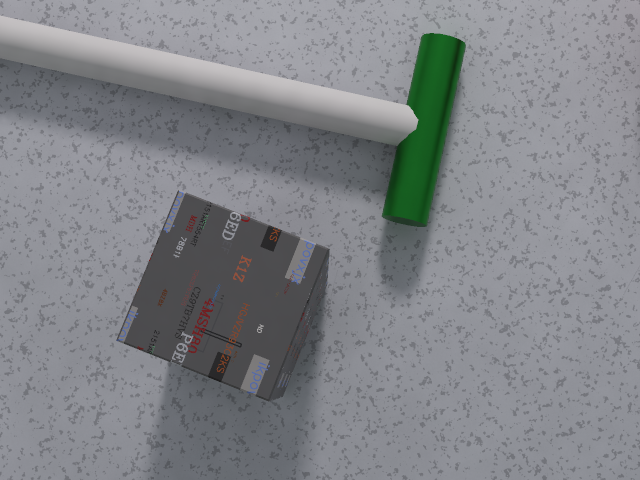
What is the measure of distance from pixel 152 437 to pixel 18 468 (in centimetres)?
7.9

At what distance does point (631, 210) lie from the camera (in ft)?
2.44

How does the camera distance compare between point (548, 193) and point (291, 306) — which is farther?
point (548, 193)

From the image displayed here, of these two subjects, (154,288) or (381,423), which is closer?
(154,288)

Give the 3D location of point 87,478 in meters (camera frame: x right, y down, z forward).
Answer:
(-0.134, 0.138, 0.725)

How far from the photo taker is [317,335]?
2.410 ft

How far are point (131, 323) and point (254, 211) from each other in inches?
8.52

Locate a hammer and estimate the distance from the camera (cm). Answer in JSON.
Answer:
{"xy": [277, 97], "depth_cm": 72.5}

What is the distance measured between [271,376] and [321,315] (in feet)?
0.67

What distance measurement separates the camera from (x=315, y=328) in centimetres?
73.5

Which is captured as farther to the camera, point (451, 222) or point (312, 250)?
point (451, 222)

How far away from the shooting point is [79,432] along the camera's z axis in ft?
2.39

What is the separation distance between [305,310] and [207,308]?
0.138ft

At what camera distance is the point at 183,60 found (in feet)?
2.39

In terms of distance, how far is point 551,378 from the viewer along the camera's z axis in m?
0.73

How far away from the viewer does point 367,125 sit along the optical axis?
0.72 meters

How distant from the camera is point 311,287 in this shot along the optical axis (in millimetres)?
539

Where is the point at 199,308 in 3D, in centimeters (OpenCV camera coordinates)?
(-5.2, 2.9, 53.8)
